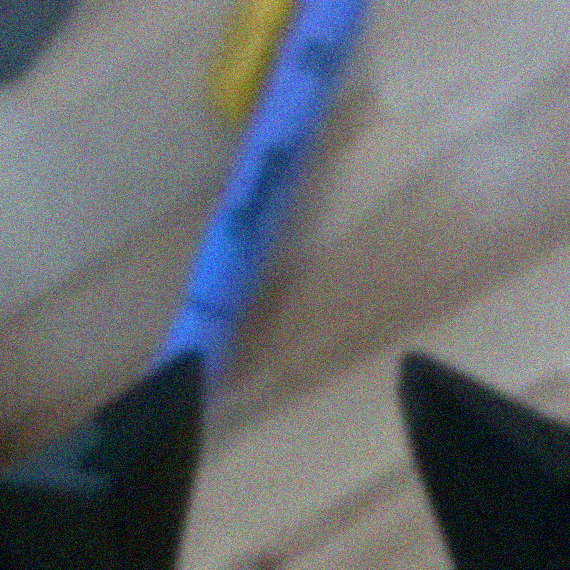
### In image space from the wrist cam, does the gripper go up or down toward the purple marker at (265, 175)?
up

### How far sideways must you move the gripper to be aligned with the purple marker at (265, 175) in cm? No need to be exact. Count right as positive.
-1

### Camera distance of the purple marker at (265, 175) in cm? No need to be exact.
13

